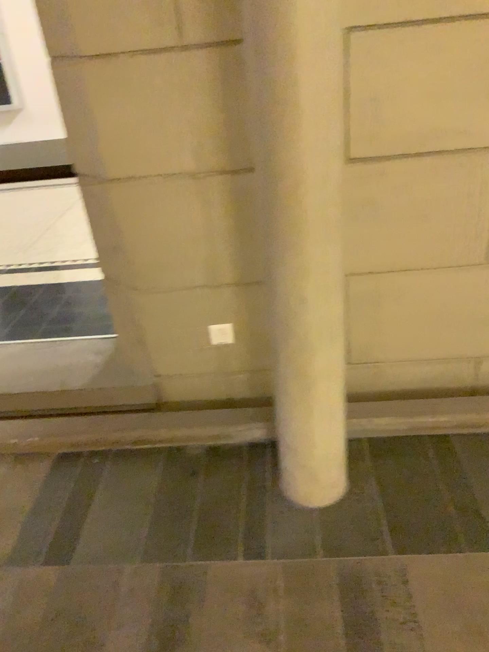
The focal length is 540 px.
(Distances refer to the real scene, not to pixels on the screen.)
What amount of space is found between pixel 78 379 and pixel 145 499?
2.34 feet

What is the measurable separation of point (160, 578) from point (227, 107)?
1430 millimetres

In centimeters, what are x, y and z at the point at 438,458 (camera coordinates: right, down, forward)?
(66, 47, 184)

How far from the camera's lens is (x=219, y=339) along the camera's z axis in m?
2.13

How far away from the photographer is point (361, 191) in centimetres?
182

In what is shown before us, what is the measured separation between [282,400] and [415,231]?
30.3 inches

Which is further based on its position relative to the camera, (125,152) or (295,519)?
(125,152)

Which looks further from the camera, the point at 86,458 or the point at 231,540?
the point at 86,458

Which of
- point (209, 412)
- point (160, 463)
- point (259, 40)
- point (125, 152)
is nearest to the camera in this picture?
point (259, 40)

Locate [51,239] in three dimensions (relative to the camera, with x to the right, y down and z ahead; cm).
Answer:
(-150, -62, 421)

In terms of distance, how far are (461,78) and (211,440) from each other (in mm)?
1448

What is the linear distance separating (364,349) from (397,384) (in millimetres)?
206

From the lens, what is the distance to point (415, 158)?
175cm

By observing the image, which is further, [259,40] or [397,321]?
[397,321]

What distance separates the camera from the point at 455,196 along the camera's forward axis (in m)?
1.80

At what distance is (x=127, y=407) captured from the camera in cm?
227

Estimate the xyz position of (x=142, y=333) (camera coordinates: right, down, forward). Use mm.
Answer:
(-399, 58, 2148)

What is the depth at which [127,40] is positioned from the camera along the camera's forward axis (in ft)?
5.32

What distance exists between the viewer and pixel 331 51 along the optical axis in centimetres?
110

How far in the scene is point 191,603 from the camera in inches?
58.0

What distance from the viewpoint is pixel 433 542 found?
61.4 inches

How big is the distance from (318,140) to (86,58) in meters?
0.92

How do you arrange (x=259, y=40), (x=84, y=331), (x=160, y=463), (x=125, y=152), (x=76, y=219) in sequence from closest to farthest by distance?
(x=259, y=40), (x=125, y=152), (x=160, y=463), (x=84, y=331), (x=76, y=219)
